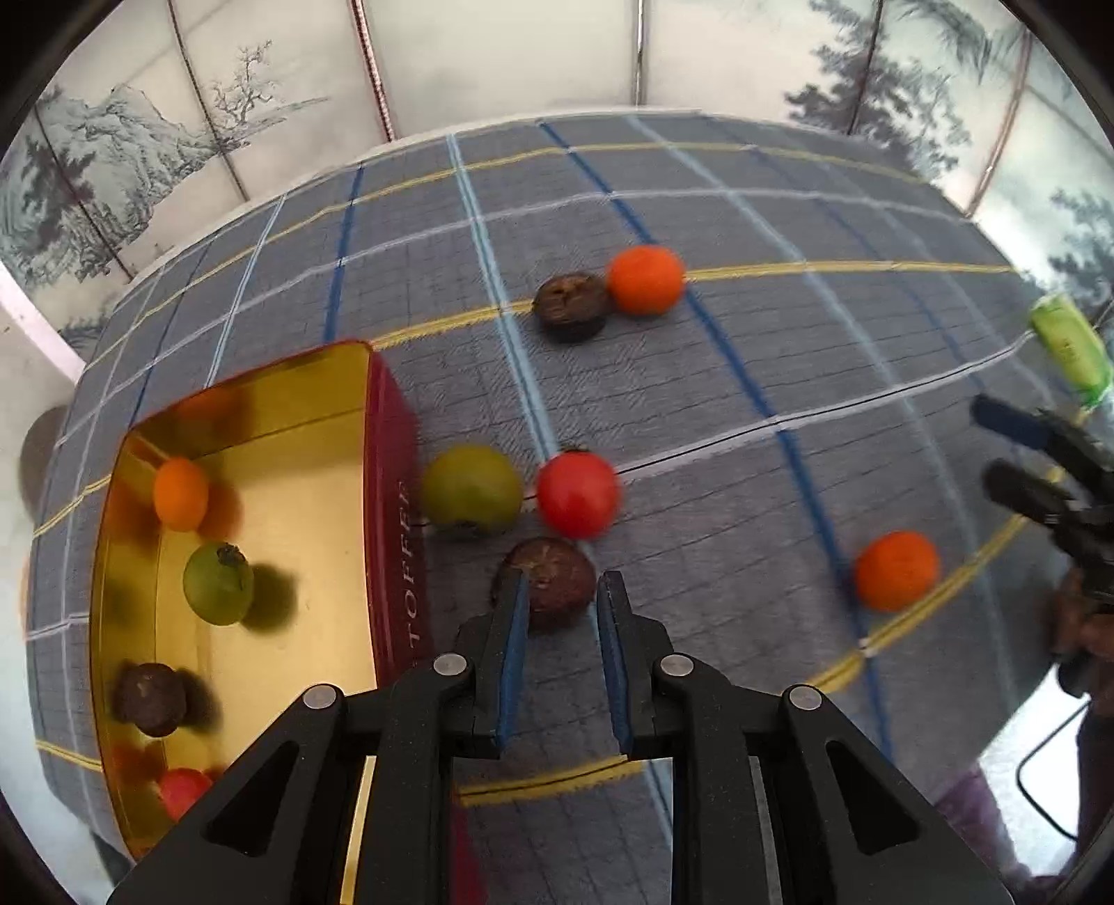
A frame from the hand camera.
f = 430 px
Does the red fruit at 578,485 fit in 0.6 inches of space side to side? no
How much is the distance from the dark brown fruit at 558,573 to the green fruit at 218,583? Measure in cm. 13.9 centimetres
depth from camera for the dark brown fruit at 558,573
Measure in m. 0.136 metres
